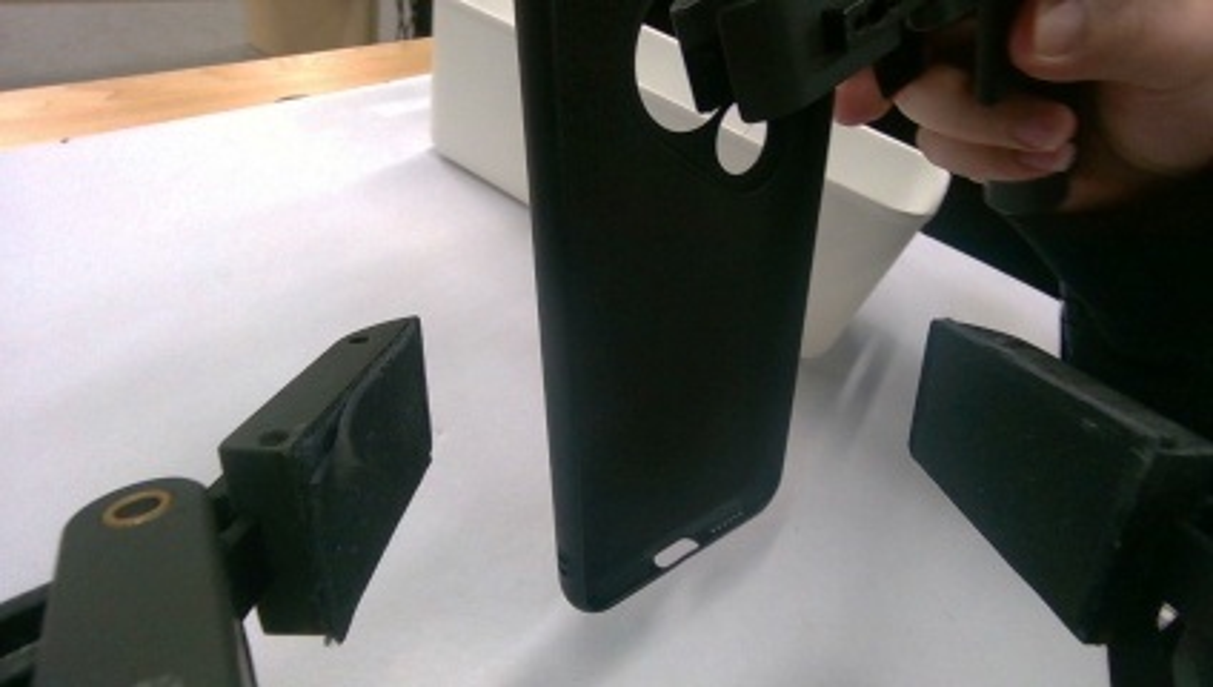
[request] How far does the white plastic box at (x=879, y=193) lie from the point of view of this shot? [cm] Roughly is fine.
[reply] That's 33 centimetres.
